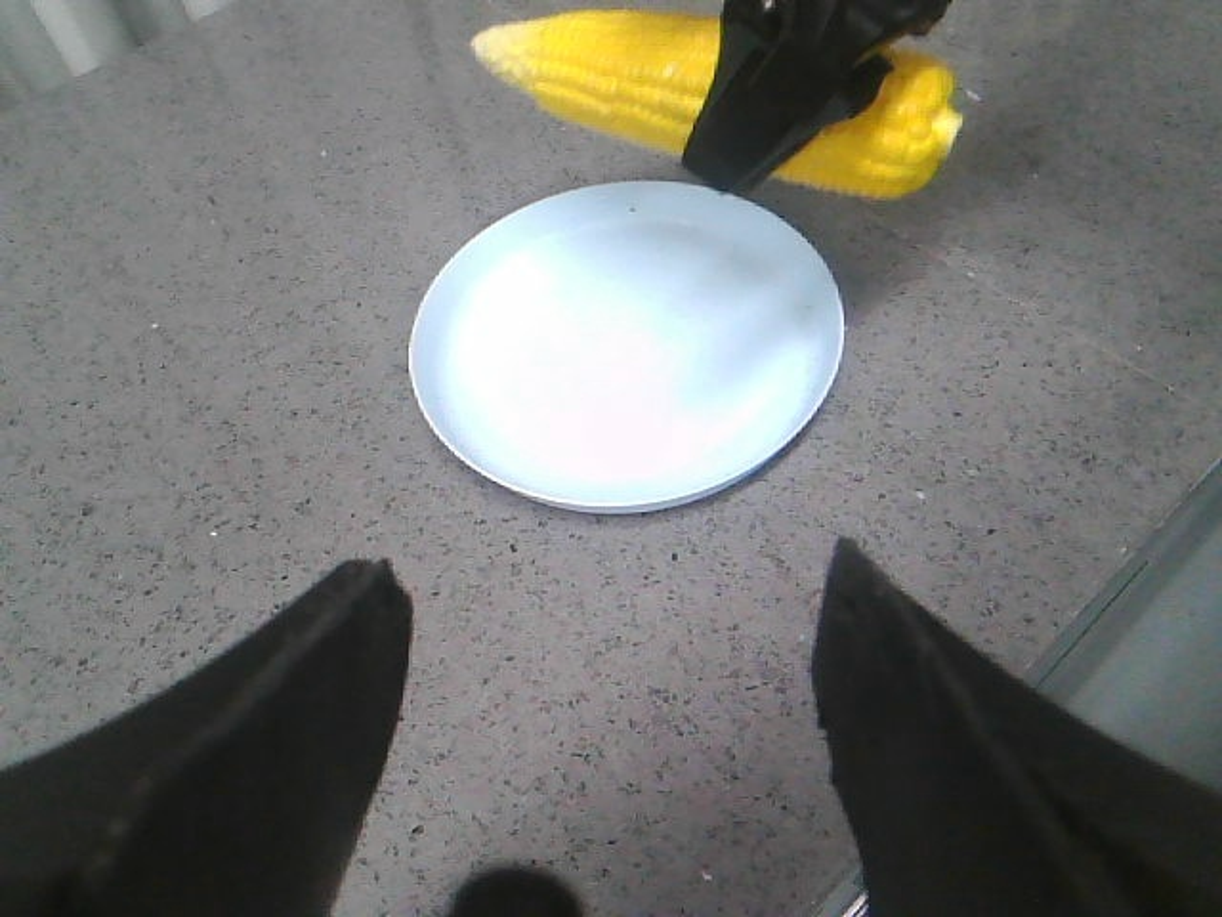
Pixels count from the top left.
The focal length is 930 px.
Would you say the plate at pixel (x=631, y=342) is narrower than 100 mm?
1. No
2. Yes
1. No
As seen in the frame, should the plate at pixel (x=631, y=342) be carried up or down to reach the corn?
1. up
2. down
1. up
